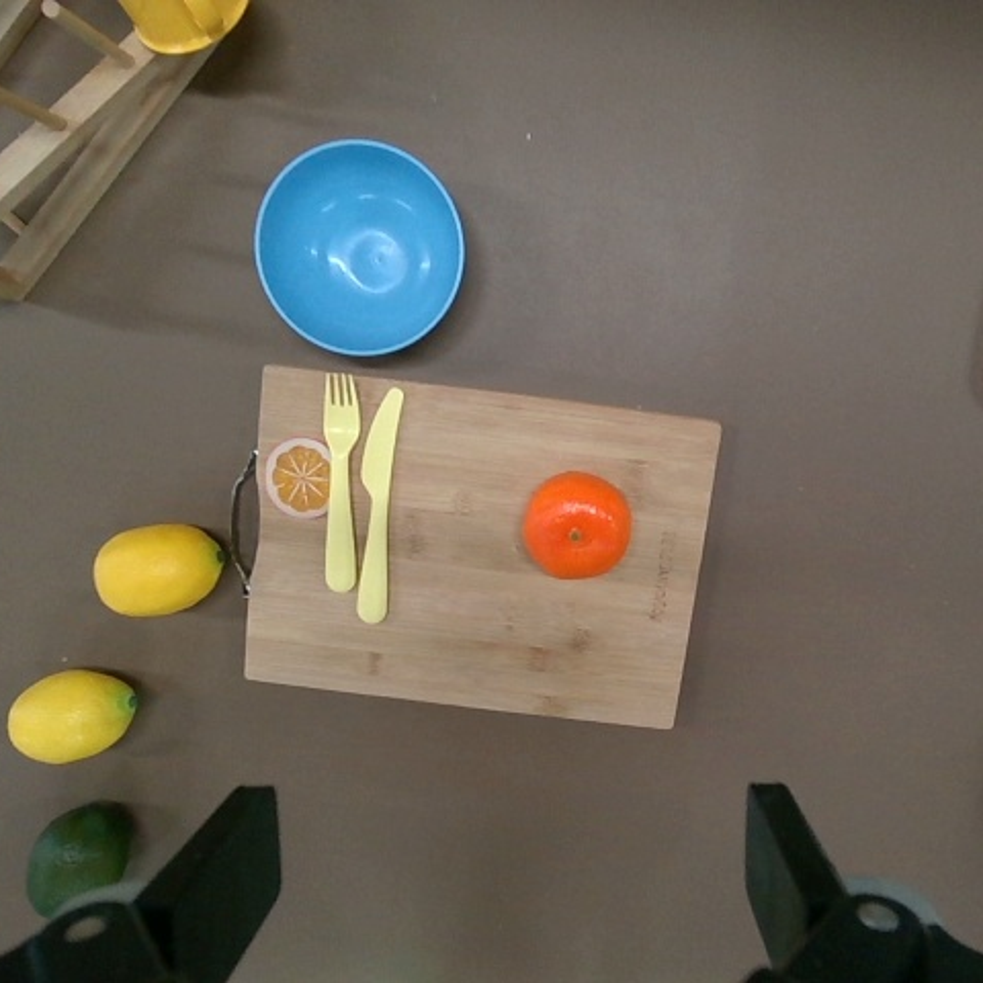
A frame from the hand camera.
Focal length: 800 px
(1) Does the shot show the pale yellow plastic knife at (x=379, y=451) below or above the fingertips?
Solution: Above
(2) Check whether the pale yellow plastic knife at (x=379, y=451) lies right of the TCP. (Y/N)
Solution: N
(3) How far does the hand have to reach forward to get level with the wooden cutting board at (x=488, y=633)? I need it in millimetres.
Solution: 427 millimetres
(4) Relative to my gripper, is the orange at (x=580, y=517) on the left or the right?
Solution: Right
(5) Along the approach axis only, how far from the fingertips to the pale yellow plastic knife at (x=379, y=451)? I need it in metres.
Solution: 0.413 metres
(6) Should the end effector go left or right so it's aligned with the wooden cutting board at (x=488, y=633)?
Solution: Left
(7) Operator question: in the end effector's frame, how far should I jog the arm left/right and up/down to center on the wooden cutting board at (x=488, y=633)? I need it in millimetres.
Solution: Left 48 millimetres / down 76 millimetres
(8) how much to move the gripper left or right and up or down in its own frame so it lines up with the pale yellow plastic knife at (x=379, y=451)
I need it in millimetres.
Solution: Left 124 millimetres / up 61 millimetres
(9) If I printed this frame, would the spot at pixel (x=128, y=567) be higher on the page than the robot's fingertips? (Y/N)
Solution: Y
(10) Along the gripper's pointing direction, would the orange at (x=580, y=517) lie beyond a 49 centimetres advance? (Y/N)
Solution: N
